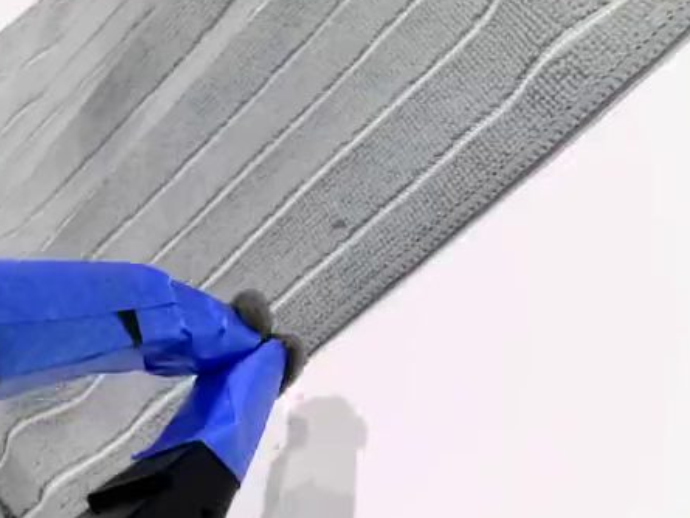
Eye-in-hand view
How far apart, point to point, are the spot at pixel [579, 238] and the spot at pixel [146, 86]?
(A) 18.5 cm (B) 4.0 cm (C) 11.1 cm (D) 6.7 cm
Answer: (A) 18.5 cm
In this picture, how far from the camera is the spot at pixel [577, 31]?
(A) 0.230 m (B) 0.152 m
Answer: (B) 0.152 m
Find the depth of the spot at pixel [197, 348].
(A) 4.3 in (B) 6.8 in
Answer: (A) 4.3 in
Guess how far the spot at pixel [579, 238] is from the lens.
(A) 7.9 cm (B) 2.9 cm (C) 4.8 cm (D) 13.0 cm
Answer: (D) 13.0 cm
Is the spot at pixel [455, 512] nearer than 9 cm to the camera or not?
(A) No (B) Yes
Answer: (A) No
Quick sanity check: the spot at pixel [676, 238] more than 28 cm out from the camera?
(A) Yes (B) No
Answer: (B) No
